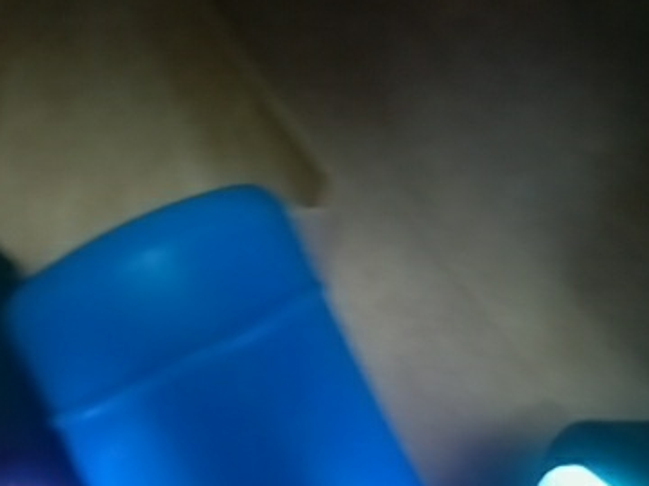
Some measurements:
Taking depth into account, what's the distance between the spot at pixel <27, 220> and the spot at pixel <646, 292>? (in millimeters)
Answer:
About 96 millimeters
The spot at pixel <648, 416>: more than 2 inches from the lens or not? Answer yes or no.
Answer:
Yes
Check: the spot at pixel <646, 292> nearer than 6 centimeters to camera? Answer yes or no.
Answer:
No
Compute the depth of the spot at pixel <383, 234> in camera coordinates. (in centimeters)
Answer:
About 9.2 centimeters
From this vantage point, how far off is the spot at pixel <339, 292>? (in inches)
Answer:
About 3.6 inches
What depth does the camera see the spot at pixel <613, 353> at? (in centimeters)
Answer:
About 9.1 centimeters
